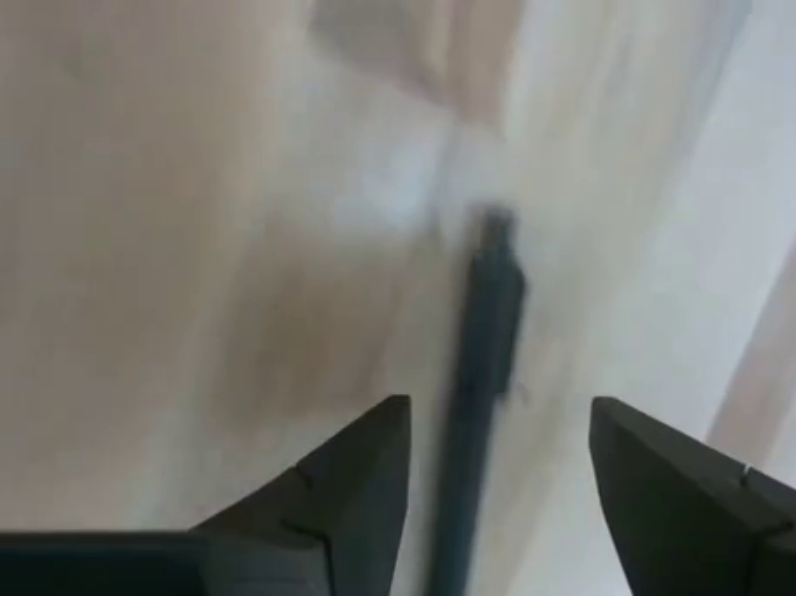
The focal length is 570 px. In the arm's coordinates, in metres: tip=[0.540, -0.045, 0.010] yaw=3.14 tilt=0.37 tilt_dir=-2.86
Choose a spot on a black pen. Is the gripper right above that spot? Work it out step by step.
Black pen: at (479, 367)
Going straight down, the gripper lands at: (467, 383)
Offset right in the image: about 0.003 m
Offset up in the image: about 0.003 m
Image right, in the arm's axes = (cos(yaw), sin(yaw)) = (cos(3.14), sin(3.14)) = (-1.000, 0.002)
Image up, in the arm's axes = (-sin(yaw), cos(yaw)) = (-0.002, -1.000)
Move = offset right * image right + offset up * image up = 0.003 * (-1.000, 0.002) + 0.003 * (-0.002, -1.000) = (-0.003, -0.003) m
Goal = tip + move = (0.540, -0.045) + (-0.003, -0.003) = (0.537, -0.048) m
Distance to move = sqrt((-0.003)^2 + (-0.003)^2) = 0.004 m
Lined up (within 0.02 m)? 0.004 < 0.02, so yes
